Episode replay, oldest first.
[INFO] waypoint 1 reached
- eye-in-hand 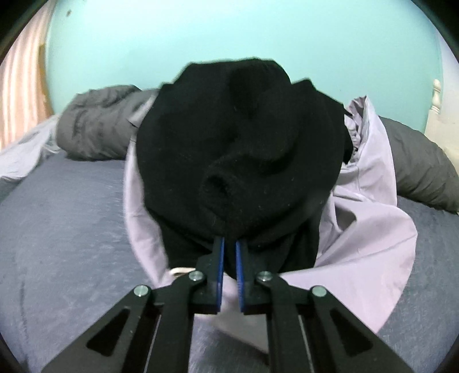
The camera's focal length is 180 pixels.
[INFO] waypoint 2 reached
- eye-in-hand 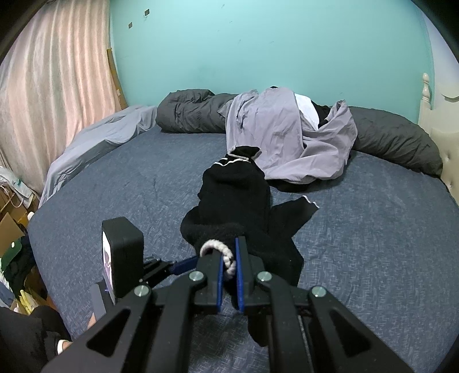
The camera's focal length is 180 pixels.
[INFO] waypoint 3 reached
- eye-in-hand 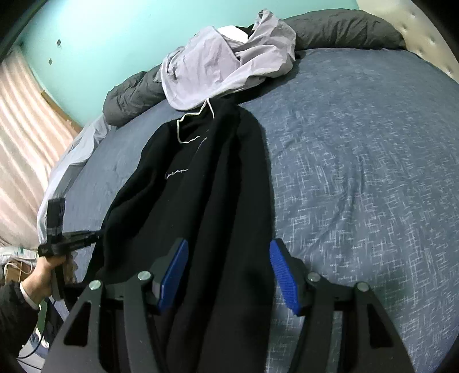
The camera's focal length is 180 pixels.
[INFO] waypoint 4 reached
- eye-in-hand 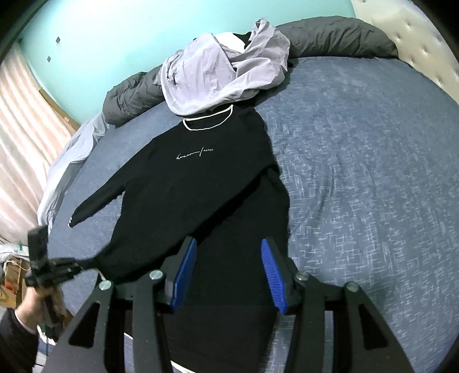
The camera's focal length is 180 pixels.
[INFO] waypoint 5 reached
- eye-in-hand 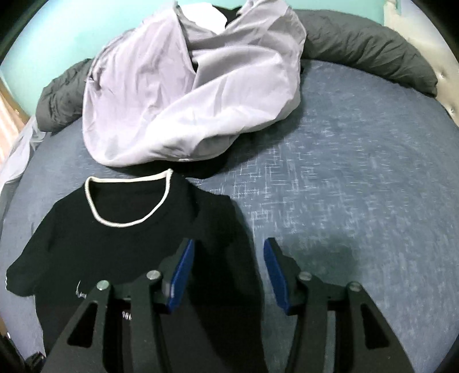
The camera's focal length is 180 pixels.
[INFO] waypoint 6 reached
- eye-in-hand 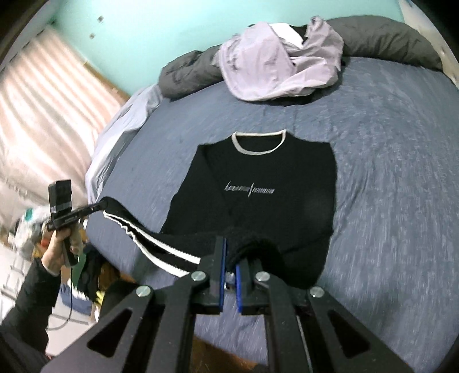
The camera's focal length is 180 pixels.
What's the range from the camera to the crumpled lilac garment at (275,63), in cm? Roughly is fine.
52 centimetres
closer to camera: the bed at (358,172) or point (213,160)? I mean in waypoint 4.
the bed at (358,172)
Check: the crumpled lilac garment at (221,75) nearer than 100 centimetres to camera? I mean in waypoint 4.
yes
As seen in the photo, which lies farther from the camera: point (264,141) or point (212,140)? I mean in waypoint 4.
point (212,140)
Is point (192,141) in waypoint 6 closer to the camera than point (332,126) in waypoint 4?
no
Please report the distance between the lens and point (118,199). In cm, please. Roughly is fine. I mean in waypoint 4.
46 centimetres
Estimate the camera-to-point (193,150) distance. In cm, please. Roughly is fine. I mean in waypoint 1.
20 centimetres
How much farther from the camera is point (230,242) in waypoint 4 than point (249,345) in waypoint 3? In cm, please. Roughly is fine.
14 centimetres
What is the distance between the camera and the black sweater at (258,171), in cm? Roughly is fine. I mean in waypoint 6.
43 centimetres
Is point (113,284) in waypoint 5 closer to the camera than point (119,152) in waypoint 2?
yes
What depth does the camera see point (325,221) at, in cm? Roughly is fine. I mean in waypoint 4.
23 centimetres
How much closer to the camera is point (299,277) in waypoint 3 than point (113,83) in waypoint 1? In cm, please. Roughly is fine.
60 centimetres
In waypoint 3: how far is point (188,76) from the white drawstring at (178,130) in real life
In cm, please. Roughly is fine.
34 centimetres
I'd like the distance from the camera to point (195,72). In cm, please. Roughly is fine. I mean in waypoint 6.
84 centimetres
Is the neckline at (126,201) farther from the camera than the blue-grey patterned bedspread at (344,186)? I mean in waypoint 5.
yes
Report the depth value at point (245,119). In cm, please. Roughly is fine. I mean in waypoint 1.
20 centimetres
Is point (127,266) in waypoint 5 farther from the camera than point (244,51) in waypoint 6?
no
